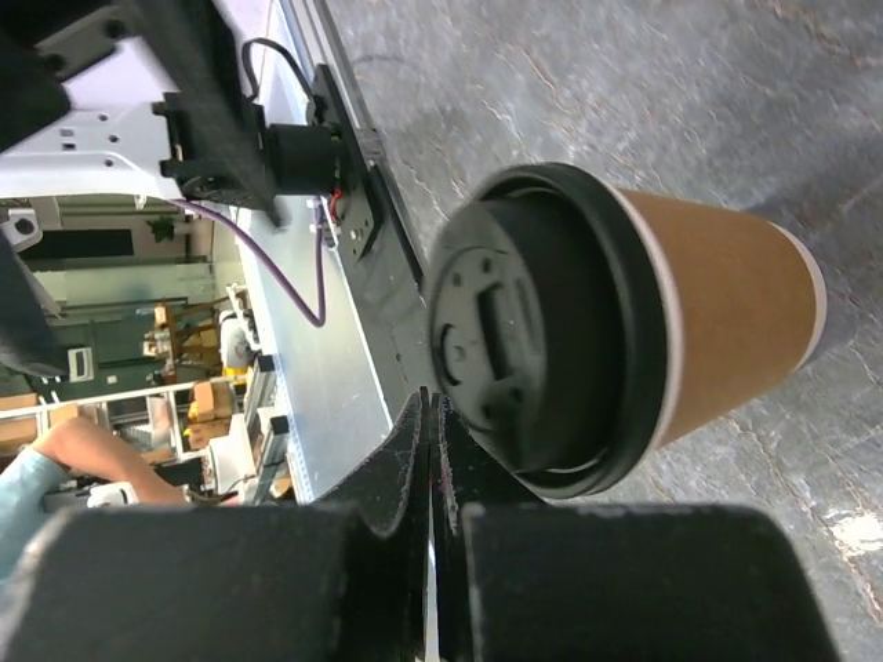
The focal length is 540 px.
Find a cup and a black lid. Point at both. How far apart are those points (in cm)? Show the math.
Cup: pixel (604, 317), depth ≈ 11.3 cm
Black lid: pixel (547, 320), depth ≈ 11.0 cm
Difference across the image ≈ 1.3 cm
Depth difference = 11.3 - 11.0 = 0.3 cm
Distance = √(difference across the image² + depth difference²) = √(1.3² + 0.3²) = 1.3 cm
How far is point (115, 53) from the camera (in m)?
0.174
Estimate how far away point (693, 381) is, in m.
0.120
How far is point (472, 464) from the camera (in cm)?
9.5
